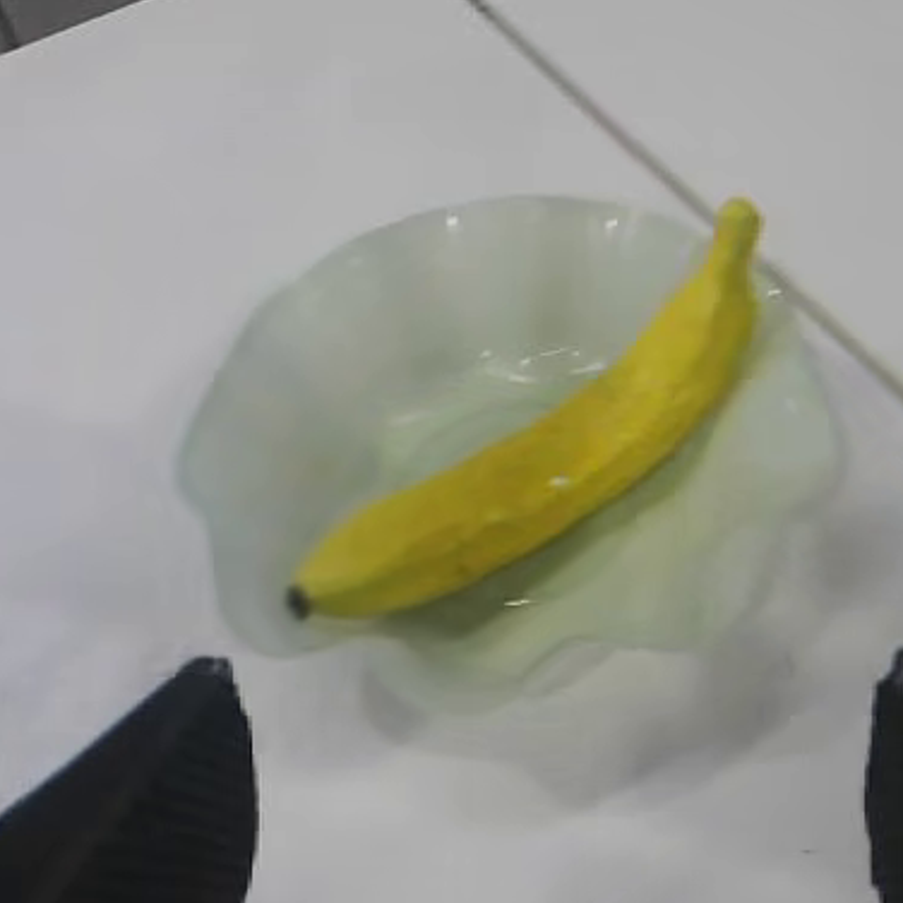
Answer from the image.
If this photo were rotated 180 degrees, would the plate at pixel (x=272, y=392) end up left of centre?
No.
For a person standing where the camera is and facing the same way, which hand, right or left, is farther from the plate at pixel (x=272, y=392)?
Right.
